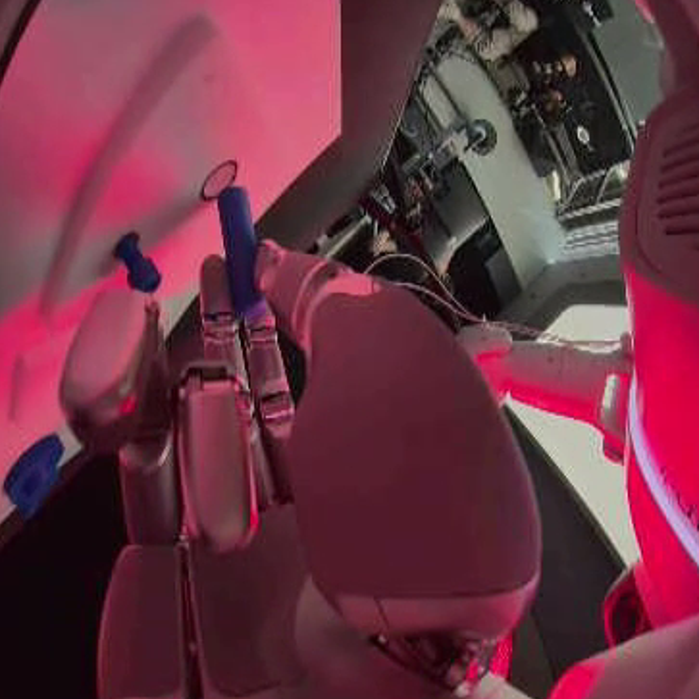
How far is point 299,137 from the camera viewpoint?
149 mm

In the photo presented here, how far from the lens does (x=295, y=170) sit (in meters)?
0.19

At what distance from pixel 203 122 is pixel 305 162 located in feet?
0.43

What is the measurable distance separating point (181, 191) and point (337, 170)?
0.752 ft

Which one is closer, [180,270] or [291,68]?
[291,68]

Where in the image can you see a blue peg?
(239,247)

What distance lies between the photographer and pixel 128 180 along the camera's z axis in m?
0.06

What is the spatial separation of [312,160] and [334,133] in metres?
0.03

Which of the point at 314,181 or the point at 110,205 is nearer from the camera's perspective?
the point at 110,205

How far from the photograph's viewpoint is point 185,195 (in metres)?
0.10

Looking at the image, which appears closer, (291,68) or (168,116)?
(168,116)

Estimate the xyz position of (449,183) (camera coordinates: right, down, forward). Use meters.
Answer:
(0.559, -0.716, 1.263)

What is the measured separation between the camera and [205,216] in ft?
0.41

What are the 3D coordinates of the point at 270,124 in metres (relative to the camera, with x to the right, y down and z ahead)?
(-0.039, -0.095, 0.112)

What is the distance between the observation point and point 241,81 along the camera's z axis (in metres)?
0.07

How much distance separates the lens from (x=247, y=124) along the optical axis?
0.10 m

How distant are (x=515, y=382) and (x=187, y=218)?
1.566 feet

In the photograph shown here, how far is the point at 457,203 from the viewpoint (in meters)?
1.25
